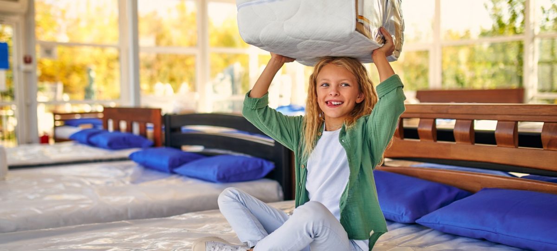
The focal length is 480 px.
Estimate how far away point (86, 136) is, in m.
4.562
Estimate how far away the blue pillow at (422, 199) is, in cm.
190.6
